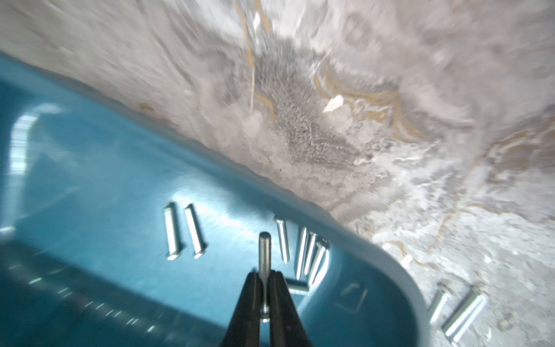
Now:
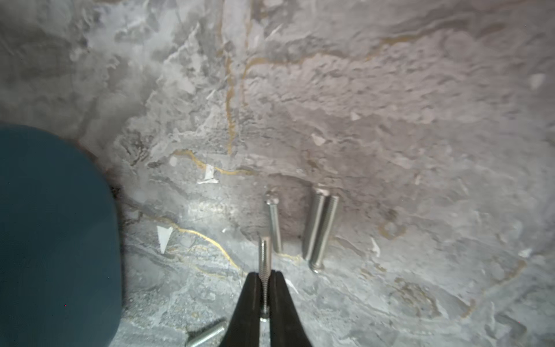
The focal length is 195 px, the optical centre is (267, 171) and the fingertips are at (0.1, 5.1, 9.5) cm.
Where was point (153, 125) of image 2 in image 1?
[386, 220]
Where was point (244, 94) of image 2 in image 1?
[457, 220]
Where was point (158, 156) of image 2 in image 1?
[377, 240]
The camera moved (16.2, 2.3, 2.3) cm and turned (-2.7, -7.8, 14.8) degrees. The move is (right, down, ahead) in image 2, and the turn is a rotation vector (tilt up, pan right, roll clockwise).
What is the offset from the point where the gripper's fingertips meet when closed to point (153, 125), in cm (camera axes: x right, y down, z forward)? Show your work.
In image 1: (386, 220)
Lens distortion: small
Without the rotation = (386, 220) rotated by (2.7, 7.8, -14.8) degrees = (433, 176)
Parallax in x = 433 − 153 = 280 px
Pixels from centre = 433 − 267 = 166 px
Depth = (focal length × move right − pixels from centre × move ahead) ÷ parallax = (195 × 16.2 − 166 × 2.3) ÷ 280 = (3159 − 381.8) ÷ 280 = 2777.2 ÷ 280 = 9.9 cm
Right of the camera = (x − centre x) × depth ÷ focal length = (153 − 267) × 9.9 ÷ 195 = -5.8 cm
Down from the camera = (y − centre y) × depth ÷ focal length = (125 − 171) × 9.9 ÷ 195 = -2.3 cm
From the fingertips = (right, down, depth) − fingertips = (-5.8, -2.3, 9.9) − (0.1, 5.1, 9.5) = (-5.9, -7.4, 0.4) cm
Is that point where the fingertips would close? no
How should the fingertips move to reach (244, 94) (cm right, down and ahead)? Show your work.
In image 1: (457, 220)
Lens distortion: small
Without the rotation = (457, 220) rotated by (2.7, 7.8, -14.8) degrees = (522, 156)
Parallax in x = 522 − 244 = 278 px
Pixels from centre = 522 − 267 = 255 px
Depth = (focal length × move right − pixels from centre × move ahead) ÷ parallax = (195 × 16.2 − 255 × 2.3) ÷ 278 = (3159 − 586.5) ÷ 278 = 2572.5 ÷ 278 = 9.3 cm
Right of the camera ≈ -1.1 cm
Down from the camera ≈ -3.4 cm
From the fingertips = (right, down, depth) − fingertips = (-1.1, -3.4, 9.3) − (0.1, 5.1, 9.5) = (-1.2, -8.5, -0.2) cm
Is that point where the fingertips would close? no
